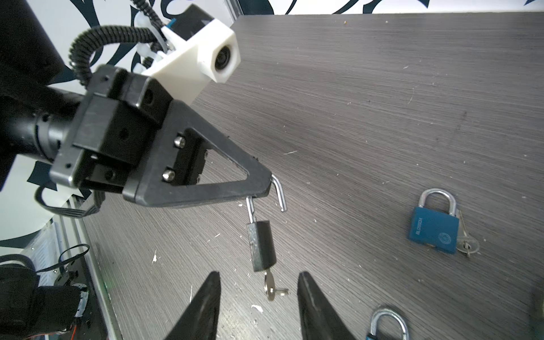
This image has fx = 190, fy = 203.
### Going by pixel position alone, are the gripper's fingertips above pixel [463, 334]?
Yes.

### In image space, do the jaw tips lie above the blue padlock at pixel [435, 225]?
No.

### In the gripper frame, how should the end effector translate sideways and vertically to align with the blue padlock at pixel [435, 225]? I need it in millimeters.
185 mm right, 48 mm down.

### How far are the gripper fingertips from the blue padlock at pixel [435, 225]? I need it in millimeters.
Approximately 210 mm.

